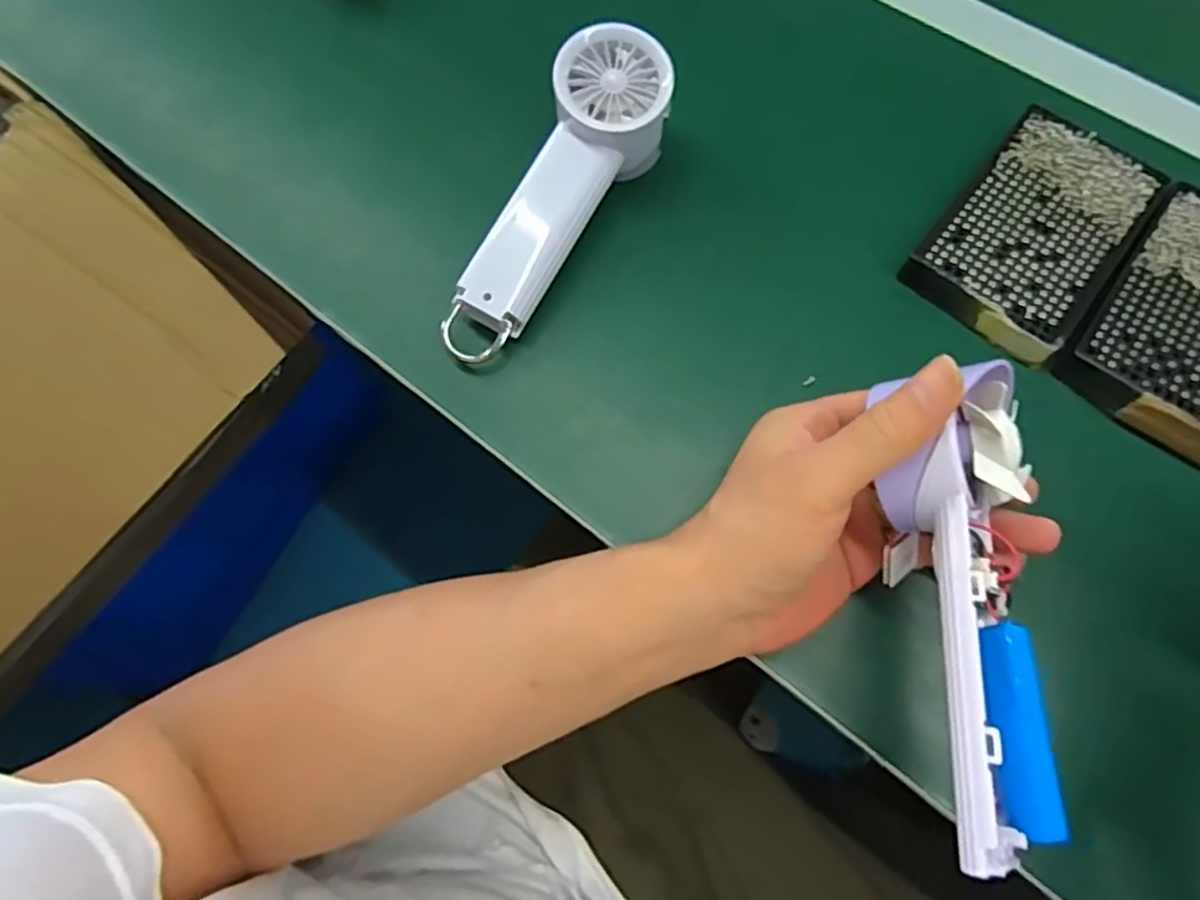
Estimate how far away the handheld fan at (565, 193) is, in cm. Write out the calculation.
Opposite edges: (625, 22), (474, 367)
Physical size: about 20.5 cm
Apparent size = sqrt((625 - 474)^2 + (367 - 22)^2) = 377 px
Focal length: about 710 px
Depth = focal length * physical size / apparent size = 710 * 20.5 / 377 = 38.6 cm
